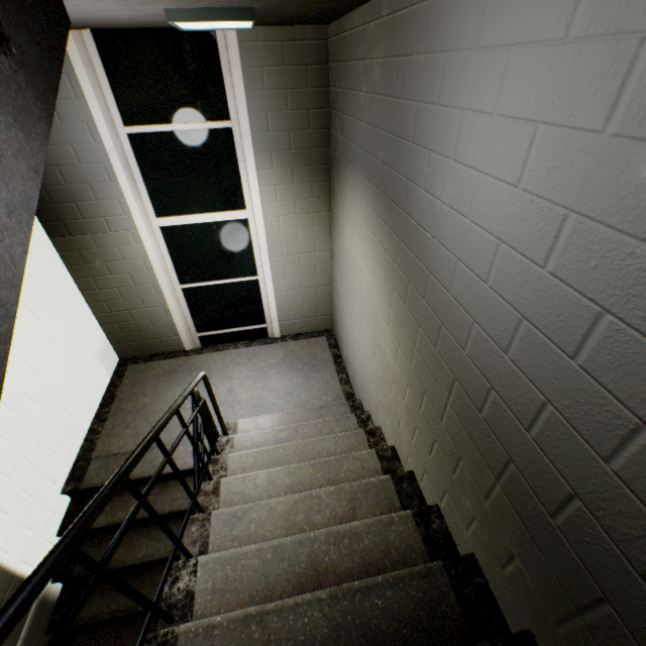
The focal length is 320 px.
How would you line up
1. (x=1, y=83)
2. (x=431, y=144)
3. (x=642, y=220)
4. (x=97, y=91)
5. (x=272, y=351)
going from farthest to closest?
(x=272, y=351)
(x=97, y=91)
(x=431, y=144)
(x=1, y=83)
(x=642, y=220)

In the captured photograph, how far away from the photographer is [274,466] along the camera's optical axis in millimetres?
2625

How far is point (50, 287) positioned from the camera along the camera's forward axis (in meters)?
3.30

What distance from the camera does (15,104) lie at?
1.05 meters

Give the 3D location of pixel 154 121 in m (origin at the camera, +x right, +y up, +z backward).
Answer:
(-1.61, 1.93, -3.10)

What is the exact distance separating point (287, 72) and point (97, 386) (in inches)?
156

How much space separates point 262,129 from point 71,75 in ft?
5.17

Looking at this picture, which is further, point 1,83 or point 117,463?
point 117,463

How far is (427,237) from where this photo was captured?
1557mm

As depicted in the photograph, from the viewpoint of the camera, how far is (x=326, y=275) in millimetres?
4258

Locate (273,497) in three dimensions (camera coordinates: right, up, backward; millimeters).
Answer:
(-351, -1223, -2270)

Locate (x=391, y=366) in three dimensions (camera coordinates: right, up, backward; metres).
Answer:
(0.50, -0.32, -2.37)

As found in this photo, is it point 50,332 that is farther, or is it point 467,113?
point 50,332

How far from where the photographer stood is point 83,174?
309 cm

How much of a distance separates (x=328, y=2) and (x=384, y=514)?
3023 millimetres

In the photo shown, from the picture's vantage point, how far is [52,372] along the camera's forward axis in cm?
316

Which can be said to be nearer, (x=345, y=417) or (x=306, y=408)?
(x=345, y=417)

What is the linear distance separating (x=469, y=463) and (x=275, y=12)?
2878 millimetres

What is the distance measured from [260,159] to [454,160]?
8.40 feet

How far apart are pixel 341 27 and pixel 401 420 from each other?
2.94 meters

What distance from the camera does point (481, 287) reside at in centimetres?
120

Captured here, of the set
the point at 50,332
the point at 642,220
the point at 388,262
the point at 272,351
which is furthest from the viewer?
the point at 272,351

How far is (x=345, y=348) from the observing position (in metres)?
4.02
